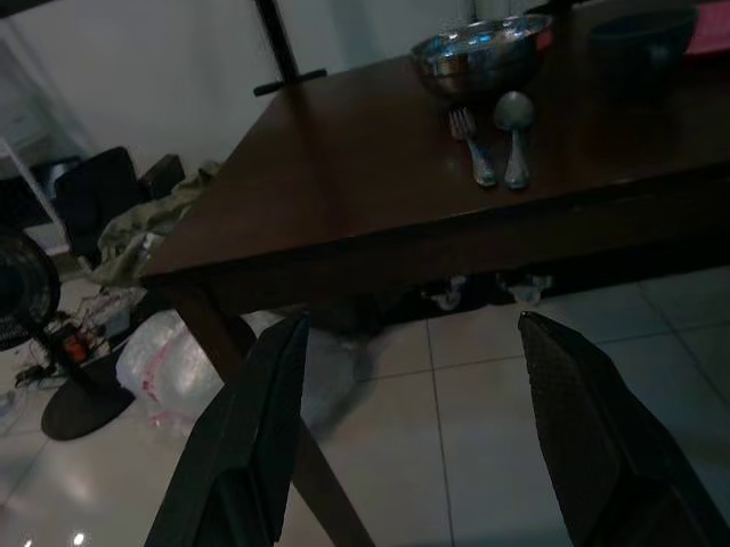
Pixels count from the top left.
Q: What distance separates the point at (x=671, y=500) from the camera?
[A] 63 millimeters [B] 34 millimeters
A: A
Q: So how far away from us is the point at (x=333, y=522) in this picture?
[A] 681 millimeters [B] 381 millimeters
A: A
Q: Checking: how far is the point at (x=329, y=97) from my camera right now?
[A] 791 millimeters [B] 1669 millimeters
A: A
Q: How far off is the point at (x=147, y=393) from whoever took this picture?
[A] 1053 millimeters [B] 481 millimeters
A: A
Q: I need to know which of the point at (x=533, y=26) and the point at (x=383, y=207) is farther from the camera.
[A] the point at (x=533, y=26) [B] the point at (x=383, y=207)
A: A
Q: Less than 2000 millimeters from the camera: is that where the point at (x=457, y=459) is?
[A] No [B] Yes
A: B
